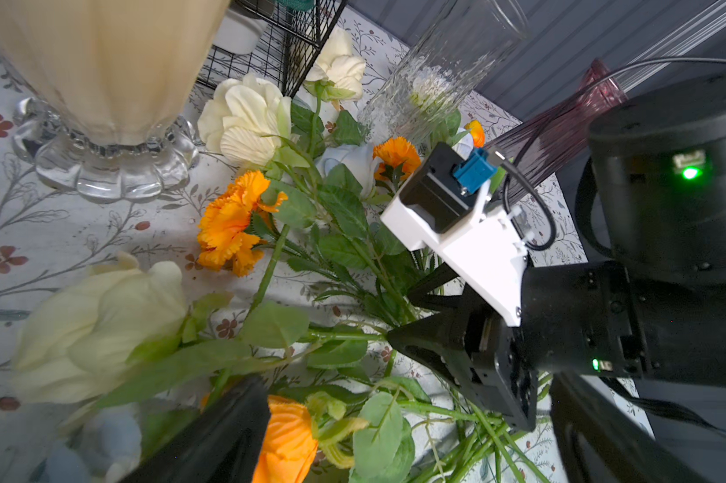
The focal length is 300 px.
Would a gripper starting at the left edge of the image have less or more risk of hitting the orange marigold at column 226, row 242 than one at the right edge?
More.
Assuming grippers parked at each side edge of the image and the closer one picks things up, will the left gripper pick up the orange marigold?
Yes.
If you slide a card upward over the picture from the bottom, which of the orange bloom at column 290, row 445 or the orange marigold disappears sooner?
The orange bloom.
